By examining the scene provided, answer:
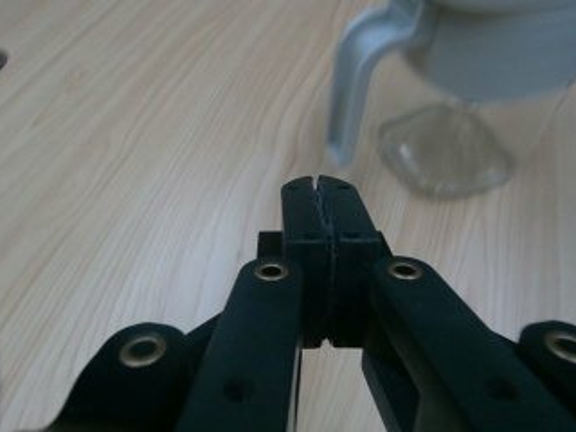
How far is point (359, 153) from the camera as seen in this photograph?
0.792 ft

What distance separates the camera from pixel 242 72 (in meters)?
0.296

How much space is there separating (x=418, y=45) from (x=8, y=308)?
22.9 centimetres

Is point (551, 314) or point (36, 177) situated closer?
point (551, 314)

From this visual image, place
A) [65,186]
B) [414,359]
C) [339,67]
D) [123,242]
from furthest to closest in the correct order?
[65,186], [123,242], [339,67], [414,359]

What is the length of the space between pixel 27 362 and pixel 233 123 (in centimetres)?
17.7

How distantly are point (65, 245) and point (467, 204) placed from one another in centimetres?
22.3

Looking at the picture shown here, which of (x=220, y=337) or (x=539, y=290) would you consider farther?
(x=539, y=290)

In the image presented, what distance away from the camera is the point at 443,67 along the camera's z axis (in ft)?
0.525

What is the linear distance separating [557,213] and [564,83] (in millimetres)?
74

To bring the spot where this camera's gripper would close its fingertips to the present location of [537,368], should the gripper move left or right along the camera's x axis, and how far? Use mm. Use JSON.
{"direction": "right", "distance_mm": 26}

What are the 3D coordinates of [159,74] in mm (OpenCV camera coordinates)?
(-99, -109, 300)

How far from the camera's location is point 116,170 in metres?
0.246

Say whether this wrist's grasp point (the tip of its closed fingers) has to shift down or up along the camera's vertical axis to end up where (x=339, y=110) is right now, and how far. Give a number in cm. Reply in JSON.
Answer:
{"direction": "up", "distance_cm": 5.2}

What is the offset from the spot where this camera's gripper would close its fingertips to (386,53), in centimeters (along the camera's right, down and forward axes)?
(2.9, -6.7, 4.4)

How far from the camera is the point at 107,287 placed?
7.86 inches

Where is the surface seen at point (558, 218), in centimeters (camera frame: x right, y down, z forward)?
(14.4, 0.1, 20.7)

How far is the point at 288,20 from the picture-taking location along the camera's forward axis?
33.5 centimetres

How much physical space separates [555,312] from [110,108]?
297 mm

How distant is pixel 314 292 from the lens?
8.6 centimetres

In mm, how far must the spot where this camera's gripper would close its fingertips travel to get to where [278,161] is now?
137

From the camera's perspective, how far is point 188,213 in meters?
0.224

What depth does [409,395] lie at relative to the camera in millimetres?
69

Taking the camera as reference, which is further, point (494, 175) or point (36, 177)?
point (36, 177)

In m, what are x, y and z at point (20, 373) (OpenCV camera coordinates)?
(-0.122, 0.072, 0.177)

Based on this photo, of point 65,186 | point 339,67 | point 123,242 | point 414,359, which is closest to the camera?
point 414,359

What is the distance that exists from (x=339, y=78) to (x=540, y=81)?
0.083 m
